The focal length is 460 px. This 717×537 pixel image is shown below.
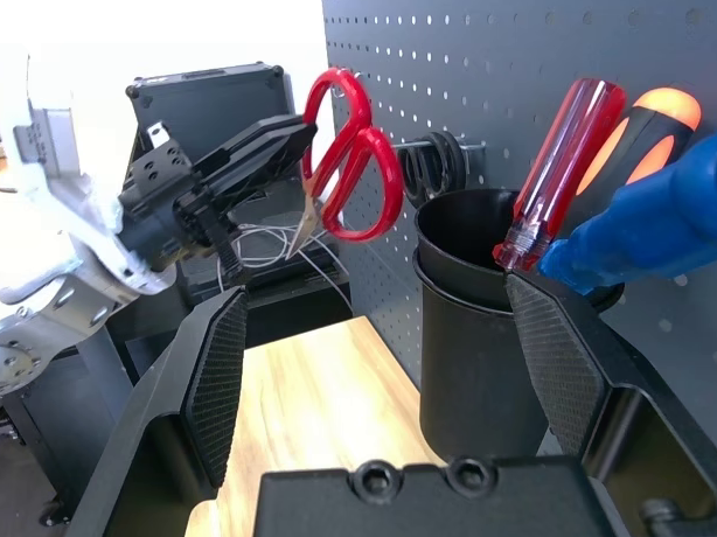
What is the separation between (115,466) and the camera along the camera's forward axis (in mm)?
71

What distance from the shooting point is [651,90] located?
16.9cm

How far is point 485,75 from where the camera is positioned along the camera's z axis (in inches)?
10.57

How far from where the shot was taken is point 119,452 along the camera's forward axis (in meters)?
0.073

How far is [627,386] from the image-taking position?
0.080 metres

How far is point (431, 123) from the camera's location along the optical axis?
347 mm

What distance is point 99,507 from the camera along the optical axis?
65 millimetres

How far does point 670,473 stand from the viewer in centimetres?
7.1
